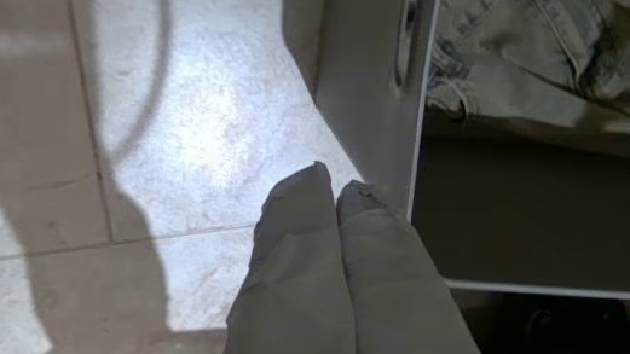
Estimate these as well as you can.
farther from camera: the surface at (185, 234) or the clothes at (576, 13)?
surface at (185, 234)
farther from camera: the surface at (142, 109) or the surface at (339, 57)?
surface at (142, 109)
farther from camera: the surface at (62, 273) or the surface at (510, 172)?
surface at (62, 273)
What distance separates the surface at (539, 121) from the camera in inches? Number only.
24.9
how far is it the clothes at (576, 13) to the surface at (339, 57)
[inches] Number only.
7.1
